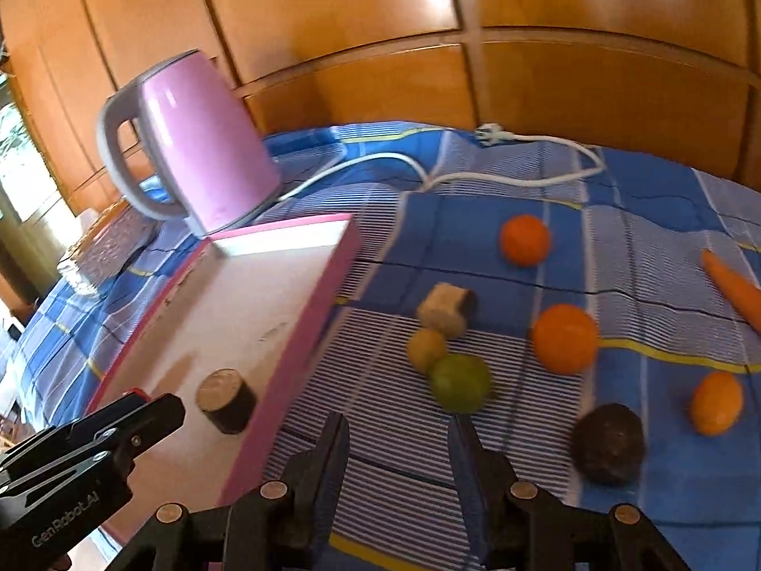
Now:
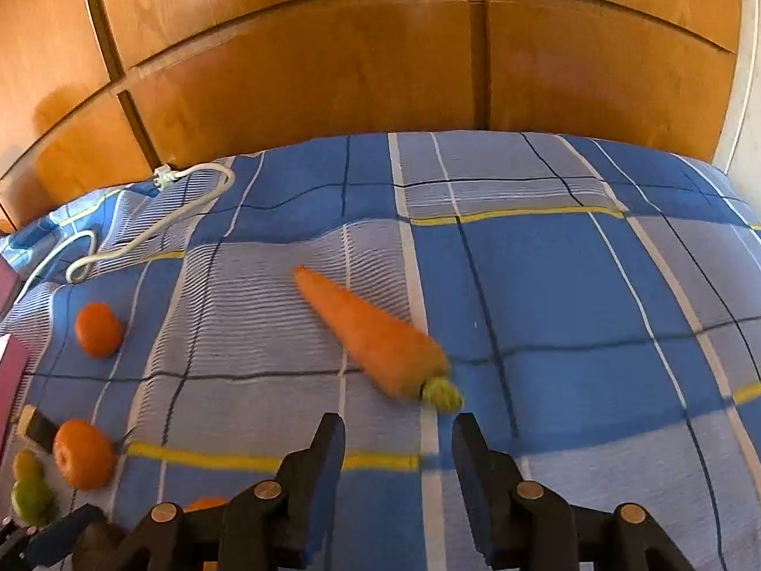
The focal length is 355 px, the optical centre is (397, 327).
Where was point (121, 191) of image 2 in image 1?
[444, 131]
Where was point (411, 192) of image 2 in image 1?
[725, 220]
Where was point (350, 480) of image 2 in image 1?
[755, 378]
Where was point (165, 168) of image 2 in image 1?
[495, 126]
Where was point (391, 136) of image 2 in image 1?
[696, 172]
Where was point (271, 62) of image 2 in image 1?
[616, 78]
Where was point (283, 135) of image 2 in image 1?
[609, 138]
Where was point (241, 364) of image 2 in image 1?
[678, 300]
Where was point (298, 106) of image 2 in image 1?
[627, 121]
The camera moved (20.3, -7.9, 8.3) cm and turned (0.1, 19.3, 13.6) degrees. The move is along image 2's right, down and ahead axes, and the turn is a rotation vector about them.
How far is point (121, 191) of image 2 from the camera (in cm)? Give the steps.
In image 1: (444, 131)
Lens distortion: too large to triangulate
Depth by eye ~ 31.2 cm
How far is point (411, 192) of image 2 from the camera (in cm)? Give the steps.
In image 1: (725, 220)
Lens distortion: too large to triangulate
Depth by eye ~ 25.0 cm
